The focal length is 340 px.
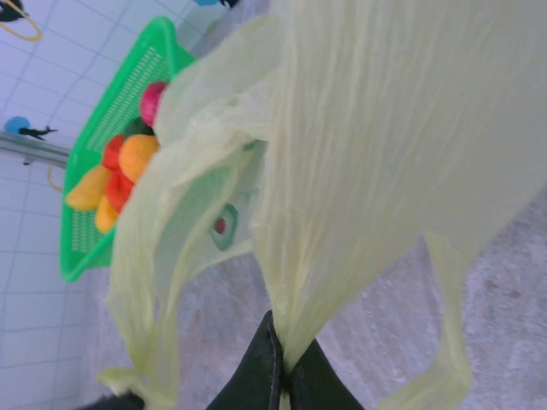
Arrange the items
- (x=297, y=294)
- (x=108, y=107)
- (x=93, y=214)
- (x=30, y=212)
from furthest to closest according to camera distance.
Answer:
1. (x=30, y=212)
2. (x=93, y=214)
3. (x=108, y=107)
4. (x=297, y=294)

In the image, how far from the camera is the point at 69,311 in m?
0.717

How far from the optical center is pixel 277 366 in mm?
65

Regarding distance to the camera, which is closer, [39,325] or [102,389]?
[102,389]

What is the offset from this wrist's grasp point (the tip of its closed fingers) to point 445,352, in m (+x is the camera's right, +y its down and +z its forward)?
(0.110, 0.063, 0.125)

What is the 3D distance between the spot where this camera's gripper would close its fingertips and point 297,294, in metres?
0.012

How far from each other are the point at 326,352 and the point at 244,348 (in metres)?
0.105

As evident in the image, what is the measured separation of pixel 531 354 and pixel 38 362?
79.5 centimetres

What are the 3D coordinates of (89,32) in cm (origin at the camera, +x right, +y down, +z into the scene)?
(-31.0, -28.7, 54.7)

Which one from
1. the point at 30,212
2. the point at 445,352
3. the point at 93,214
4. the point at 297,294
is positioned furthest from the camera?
the point at 30,212

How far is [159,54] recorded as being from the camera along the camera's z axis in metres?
0.483

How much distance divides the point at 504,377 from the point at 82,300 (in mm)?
798

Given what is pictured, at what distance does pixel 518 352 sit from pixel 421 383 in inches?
2.48

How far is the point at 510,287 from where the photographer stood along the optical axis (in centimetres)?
20.6

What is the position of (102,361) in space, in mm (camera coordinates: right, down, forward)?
(-306, 275, 582)

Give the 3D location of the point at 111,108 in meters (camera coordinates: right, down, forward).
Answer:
(-0.271, -0.160, 0.544)

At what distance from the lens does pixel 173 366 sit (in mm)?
227

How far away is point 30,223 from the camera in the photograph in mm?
726

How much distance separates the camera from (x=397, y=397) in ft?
0.775

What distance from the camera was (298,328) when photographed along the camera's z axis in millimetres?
78

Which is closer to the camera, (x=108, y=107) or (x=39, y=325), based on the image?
(x=108, y=107)

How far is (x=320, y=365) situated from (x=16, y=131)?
0.913 m

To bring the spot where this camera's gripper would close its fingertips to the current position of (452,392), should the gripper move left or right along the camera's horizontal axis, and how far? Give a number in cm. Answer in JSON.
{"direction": "right", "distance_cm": 11.1}

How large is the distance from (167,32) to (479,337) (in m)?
0.440

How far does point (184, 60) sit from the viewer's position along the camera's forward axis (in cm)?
39.8

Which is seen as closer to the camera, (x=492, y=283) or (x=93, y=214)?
(x=492, y=283)

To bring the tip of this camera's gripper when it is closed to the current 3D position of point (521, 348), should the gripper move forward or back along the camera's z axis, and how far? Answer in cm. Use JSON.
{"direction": "forward", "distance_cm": 10.2}
